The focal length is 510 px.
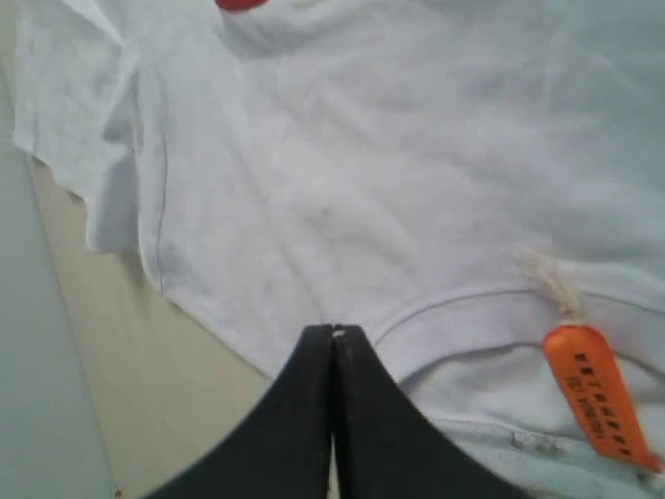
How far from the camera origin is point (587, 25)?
0.428 ft

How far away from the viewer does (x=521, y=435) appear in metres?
0.18

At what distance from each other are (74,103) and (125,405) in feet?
0.77

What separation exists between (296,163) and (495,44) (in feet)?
0.30

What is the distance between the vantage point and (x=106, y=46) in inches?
10.93

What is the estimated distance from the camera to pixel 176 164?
264 millimetres

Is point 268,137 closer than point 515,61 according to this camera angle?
No

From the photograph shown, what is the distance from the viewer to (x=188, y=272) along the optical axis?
287 millimetres

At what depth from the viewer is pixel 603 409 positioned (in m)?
0.14

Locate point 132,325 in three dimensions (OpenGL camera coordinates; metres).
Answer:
(-0.138, -0.069, -0.358)

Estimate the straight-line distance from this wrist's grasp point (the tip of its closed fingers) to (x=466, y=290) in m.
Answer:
0.07

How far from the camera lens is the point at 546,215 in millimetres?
150

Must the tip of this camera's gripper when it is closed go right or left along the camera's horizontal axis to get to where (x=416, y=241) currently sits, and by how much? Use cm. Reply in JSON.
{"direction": "right", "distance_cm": 2.9}

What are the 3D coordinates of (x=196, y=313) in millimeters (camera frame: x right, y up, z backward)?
(-77, -50, -294)

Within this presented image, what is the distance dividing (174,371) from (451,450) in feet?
0.98

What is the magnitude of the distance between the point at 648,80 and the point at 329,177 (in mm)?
108

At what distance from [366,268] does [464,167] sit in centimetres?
5.9

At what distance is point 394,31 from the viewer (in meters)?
0.17

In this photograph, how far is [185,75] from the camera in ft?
0.79

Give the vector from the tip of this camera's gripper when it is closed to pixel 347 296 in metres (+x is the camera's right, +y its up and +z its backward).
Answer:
(0.005, 0.003, -0.092)

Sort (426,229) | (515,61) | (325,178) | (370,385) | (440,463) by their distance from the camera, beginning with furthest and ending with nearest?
(325,178)
(426,229)
(515,61)
(370,385)
(440,463)

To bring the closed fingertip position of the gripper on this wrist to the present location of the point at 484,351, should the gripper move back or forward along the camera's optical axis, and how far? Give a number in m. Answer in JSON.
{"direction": "forward", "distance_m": 0.057}

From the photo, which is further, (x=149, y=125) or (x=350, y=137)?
(x=149, y=125)

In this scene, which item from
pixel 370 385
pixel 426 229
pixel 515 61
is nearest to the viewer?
pixel 370 385

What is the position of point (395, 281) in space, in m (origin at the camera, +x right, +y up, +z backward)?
(0.024, -0.021, -0.193)

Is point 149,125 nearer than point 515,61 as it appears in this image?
No

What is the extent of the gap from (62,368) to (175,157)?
11.07 inches
